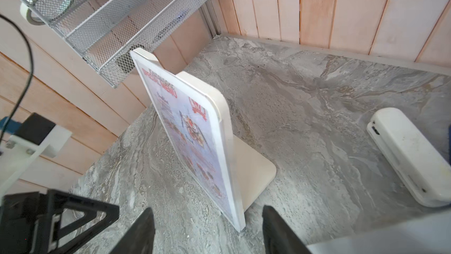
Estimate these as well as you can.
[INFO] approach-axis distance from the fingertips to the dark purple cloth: Not found
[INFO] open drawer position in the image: Not in view
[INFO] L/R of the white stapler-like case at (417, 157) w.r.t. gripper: Right
